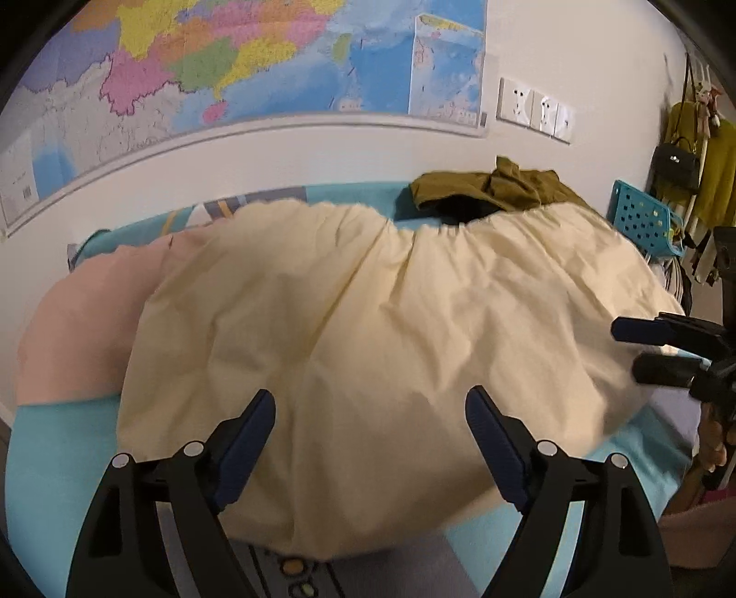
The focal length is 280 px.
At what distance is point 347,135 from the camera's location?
325 millimetres

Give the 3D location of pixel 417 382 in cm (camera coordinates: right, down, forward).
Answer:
(2.3, 3.0, 13.2)

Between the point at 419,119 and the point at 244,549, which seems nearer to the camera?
the point at 244,549

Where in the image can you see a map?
(276,60)

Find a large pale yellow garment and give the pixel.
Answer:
[368, 299]

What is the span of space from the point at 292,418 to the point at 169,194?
36.0cm

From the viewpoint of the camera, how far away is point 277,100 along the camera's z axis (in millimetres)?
266

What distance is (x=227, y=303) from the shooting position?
5.81 inches

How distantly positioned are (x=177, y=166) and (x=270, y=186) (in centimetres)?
13.6

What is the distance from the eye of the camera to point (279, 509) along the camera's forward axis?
0.098 m

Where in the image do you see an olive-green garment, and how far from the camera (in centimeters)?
(497, 184), 32.0 centimeters

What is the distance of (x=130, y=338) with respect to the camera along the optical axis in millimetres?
141

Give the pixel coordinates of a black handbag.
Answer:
(676, 166)

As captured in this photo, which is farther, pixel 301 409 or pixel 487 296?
pixel 487 296

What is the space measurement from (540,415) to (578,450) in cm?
3.8

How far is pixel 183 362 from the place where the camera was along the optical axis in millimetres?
125

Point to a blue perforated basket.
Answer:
(640, 221)

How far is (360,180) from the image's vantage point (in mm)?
373

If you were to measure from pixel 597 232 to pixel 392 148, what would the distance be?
0.295 m

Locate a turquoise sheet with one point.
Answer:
(60,451)

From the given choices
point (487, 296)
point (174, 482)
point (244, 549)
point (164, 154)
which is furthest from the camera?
point (164, 154)

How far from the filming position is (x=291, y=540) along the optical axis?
90 millimetres

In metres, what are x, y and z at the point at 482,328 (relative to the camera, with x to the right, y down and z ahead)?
(0.067, 0.005, 0.160)
